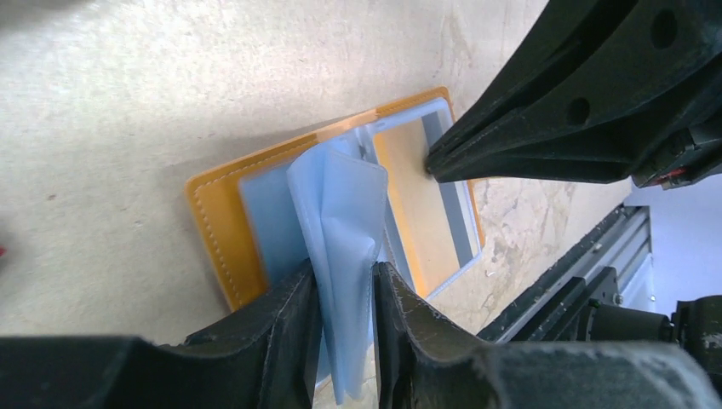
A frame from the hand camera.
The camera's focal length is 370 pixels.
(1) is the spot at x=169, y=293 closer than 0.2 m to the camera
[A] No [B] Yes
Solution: B
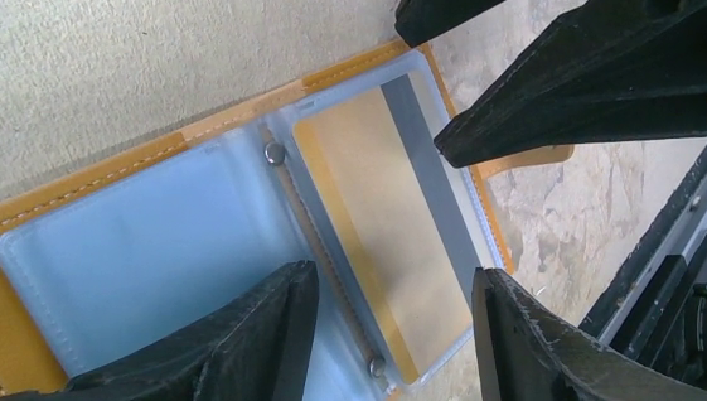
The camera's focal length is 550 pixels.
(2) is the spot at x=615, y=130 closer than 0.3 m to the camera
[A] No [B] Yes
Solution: B
